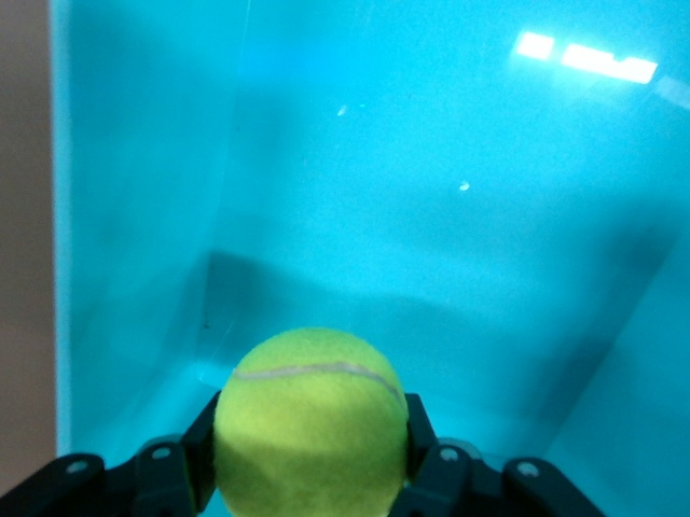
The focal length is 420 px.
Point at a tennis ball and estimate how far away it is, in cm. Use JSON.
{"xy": [309, 424], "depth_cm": 11.6}
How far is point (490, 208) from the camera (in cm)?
20.1
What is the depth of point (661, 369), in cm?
18.8
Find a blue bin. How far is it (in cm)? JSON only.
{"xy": [446, 182], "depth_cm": 19.7}
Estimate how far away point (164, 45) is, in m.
0.124
